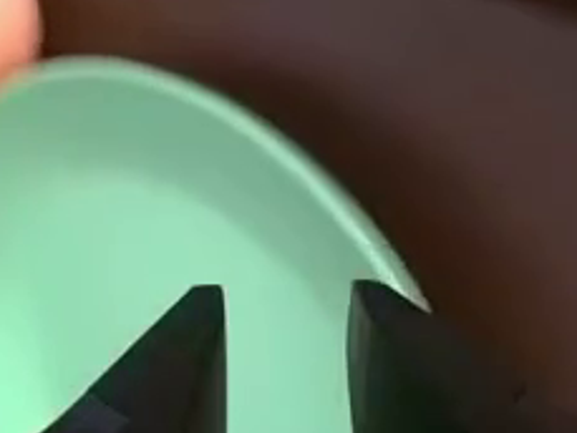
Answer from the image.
Operator: What is the depth value of the spot at (323, 96)? A rough figure will do.
Robot: It's about 9 in away.
Operator: How far does the camera sit from the spot at (296, 104)? A rough figure will do.
Robot: Roughly 10 in from the viewpoint.
Operator: Which object lies further away from the lens, the spot at (11, 265) or the spot at (424, 117)?
Robot: The more distant is the spot at (11, 265).
Operator: Quick one: depth of the spot at (386, 381)? A rough figure will do.
Robot: That's 3 in.
Operator: what depth is the spot at (434, 18) at
A rough figure will do.
Robot: Close to 8 in.
Operator: Not the pixel distance, the real one: how far is the spot at (555, 31) from the spot at (296, 104)? A rough figure will do.
Robot: Estimated: 3 in.
